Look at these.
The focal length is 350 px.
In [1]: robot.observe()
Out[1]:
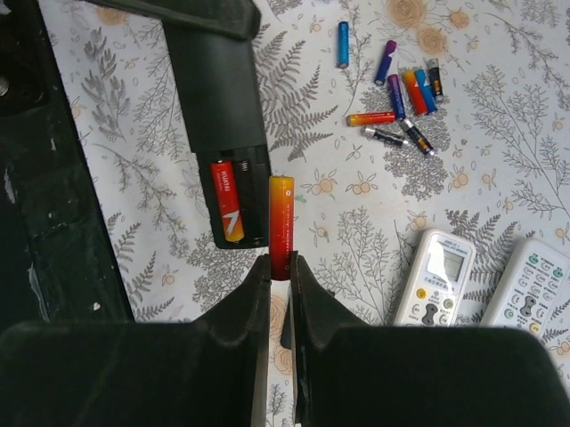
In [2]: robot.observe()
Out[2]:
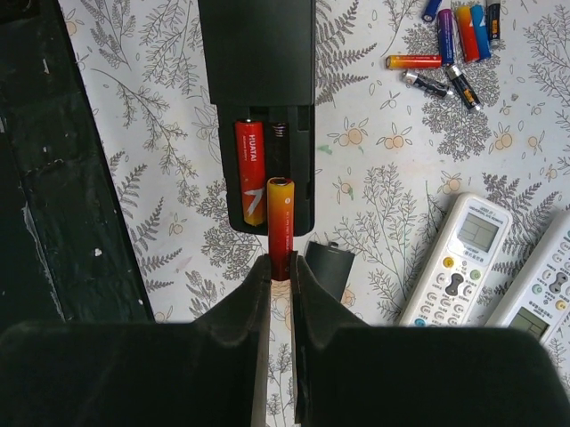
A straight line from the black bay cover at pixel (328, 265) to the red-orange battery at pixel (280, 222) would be 6.3 inches long.
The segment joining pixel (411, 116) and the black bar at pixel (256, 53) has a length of 8.3 inches.
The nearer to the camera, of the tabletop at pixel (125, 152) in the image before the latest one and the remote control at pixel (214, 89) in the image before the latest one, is the remote control.
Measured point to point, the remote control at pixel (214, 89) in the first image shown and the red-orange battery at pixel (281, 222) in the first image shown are 2.7 inches apart.
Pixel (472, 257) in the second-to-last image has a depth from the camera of 11.9 inches.
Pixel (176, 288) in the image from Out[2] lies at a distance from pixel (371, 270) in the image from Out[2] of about 6.3 inches.
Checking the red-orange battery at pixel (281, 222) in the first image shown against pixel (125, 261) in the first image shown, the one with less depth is the red-orange battery at pixel (281, 222) in the first image shown.
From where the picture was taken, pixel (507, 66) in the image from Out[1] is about 13.7 inches away.
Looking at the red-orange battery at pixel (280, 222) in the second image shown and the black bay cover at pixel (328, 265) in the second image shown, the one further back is the black bay cover.
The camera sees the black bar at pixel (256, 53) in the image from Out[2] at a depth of 4.5 inches.
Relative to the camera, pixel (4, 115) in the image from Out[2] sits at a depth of 10.5 inches.
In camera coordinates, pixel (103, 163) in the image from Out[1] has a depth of 12.2 inches.
